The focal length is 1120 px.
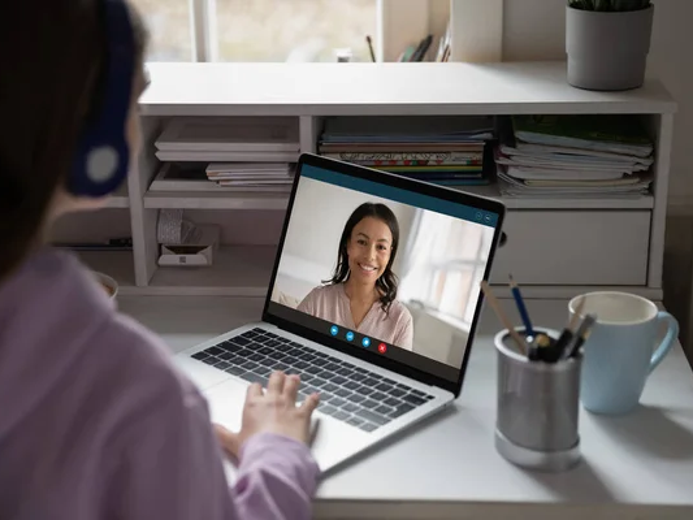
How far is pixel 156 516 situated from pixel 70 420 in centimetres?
10

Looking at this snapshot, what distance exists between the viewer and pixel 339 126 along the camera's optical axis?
1705 mm

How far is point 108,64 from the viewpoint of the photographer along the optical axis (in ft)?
2.62

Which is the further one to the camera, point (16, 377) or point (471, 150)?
point (471, 150)

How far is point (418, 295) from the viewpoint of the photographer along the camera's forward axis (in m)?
1.41

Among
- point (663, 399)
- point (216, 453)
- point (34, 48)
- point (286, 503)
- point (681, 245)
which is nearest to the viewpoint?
point (34, 48)

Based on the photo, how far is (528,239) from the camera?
1.63 metres

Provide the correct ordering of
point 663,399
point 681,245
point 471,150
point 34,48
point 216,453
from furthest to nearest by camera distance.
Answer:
point 681,245 → point 471,150 → point 663,399 → point 216,453 → point 34,48

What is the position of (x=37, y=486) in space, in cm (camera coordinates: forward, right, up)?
(82, -22, -16)

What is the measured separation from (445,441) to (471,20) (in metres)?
0.82

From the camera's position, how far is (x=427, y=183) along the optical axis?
4.68 ft

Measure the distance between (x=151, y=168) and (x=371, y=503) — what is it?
754 millimetres

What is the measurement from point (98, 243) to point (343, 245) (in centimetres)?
56

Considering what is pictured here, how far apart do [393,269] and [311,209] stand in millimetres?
158

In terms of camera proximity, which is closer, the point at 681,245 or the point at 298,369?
the point at 298,369

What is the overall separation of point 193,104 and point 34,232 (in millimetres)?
829

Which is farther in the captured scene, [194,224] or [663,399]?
[194,224]

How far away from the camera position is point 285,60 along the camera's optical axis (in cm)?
211

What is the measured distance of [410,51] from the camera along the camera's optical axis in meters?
2.00

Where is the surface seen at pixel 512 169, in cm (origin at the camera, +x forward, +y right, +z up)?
(160, 24, 13)

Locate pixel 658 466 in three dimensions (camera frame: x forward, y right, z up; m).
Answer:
(1.20, 0.34, -0.22)

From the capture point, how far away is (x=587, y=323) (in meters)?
1.19

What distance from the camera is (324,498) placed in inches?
45.2
